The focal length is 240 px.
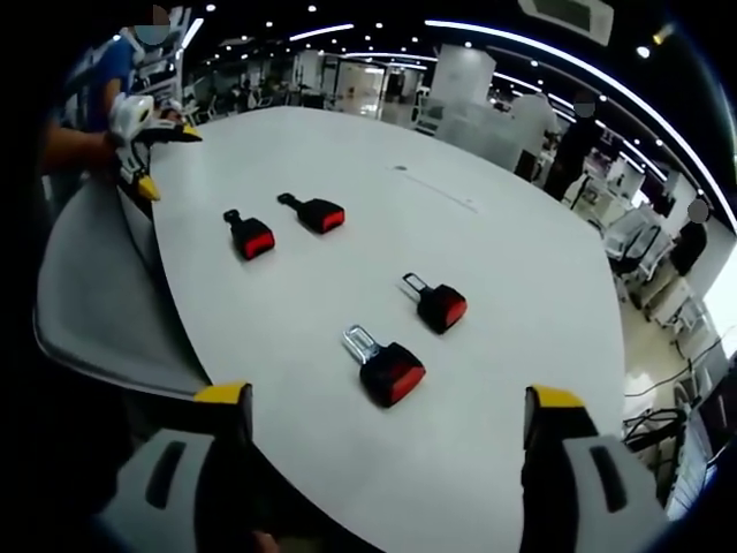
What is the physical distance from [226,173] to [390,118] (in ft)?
16.813

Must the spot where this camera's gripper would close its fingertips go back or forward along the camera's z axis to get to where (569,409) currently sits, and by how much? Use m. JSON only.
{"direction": "back", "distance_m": 0.060}

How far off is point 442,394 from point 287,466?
16.4cm

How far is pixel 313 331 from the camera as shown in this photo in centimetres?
25.1

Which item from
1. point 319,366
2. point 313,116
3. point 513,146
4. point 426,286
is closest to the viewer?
point 319,366

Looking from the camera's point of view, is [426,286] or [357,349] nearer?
[357,349]

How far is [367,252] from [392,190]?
226mm

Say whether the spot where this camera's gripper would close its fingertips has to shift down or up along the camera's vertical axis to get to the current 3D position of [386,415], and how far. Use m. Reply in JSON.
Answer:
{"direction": "down", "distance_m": 0.061}

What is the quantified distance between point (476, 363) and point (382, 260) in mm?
185

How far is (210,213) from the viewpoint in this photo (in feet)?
1.216

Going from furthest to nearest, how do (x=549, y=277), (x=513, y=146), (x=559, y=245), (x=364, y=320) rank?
(x=513, y=146) > (x=559, y=245) > (x=549, y=277) > (x=364, y=320)

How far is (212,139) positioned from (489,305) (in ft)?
3.930

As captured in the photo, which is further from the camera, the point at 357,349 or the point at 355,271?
the point at 355,271

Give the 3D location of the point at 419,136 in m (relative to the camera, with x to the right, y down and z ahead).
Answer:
(0.200, -0.694, 1.001)

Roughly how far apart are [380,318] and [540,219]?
613 millimetres

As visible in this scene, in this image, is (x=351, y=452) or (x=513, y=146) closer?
(x=351, y=452)

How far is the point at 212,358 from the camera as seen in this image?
203mm

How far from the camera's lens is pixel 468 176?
2.241ft

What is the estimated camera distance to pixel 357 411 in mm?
200

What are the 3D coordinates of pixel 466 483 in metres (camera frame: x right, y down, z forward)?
(0.083, 0.187, 0.157)

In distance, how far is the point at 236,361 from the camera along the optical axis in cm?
20.9

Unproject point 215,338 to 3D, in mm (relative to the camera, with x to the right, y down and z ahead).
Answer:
(-177, 61, 220)

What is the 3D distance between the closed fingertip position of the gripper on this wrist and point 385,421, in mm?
97

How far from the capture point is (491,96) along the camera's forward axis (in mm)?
3302

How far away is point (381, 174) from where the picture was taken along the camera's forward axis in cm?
56.8

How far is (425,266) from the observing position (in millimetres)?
350

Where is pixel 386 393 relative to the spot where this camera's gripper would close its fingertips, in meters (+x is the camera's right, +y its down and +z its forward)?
(0.003, 0.035, 0.073)
